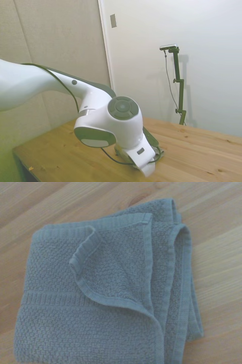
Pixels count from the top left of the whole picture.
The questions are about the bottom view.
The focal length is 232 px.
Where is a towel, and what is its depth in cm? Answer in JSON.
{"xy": [105, 296], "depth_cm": 22.4}
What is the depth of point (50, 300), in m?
0.25
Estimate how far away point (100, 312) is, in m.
0.23
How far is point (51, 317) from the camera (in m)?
0.24
